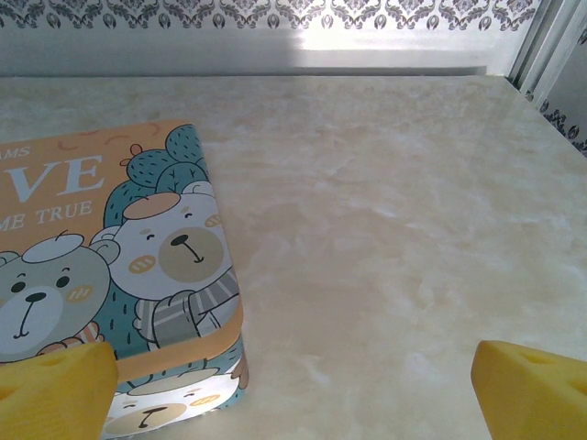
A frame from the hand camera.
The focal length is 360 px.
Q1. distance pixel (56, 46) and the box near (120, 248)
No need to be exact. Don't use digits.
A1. forty centimetres

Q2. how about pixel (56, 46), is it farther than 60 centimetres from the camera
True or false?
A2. false

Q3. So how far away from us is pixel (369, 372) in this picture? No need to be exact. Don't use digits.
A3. seventeen centimetres

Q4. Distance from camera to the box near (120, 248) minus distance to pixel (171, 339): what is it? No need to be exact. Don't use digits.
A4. two centimetres

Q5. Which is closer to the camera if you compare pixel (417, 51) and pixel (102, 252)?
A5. pixel (102, 252)

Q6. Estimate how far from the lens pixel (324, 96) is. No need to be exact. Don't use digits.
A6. thirty-six centimetres

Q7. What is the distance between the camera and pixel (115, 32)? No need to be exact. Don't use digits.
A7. forty centimetres

